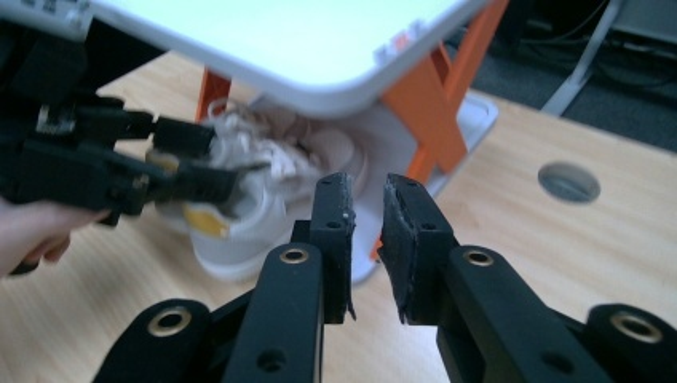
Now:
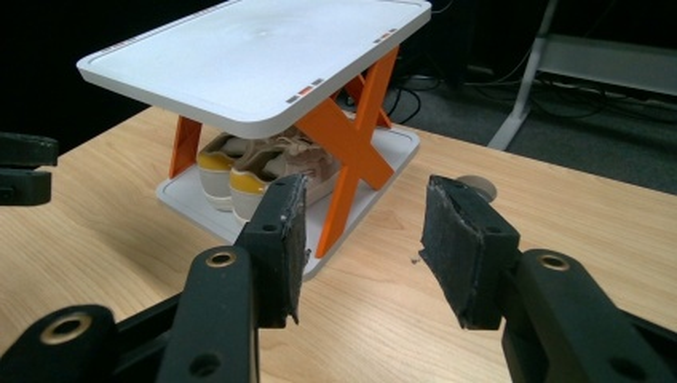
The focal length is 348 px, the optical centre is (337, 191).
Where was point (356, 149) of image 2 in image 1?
[441, 125]
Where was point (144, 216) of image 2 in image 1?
hidden
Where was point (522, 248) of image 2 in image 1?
[641, 268]
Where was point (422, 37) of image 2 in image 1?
out of view
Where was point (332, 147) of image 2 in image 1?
[416, 124]
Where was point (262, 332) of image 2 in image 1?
hidden
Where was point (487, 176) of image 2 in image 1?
[588, 165]
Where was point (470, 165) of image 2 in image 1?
[563, 148]
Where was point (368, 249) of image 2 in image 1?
hidden
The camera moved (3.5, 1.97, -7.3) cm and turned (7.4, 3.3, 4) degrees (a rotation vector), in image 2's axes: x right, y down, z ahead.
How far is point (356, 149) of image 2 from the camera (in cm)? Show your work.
In image 1: (441, 125)
Lens distortion: small
With the camera's turn undone = (441, 125) rotated by (-7.4, -3.3, -4) degrees = (415, 165)
Parallax in x = 415 - 356 = 59 px
Pixels from centre = 415 - 337 = 78 px
Depth = (focal length * move right - pixels from centre * move ahead) / parallax = (348 * 3.5 - 78 * (-7.3)) / 59 = (1218 - (-569.4)) / 59 = 1787.4 / 59 = 30.3 cm
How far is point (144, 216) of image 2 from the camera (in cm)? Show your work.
In image 1: hidden, so can't triangulate
Estimated depth ~ 40.6 cm
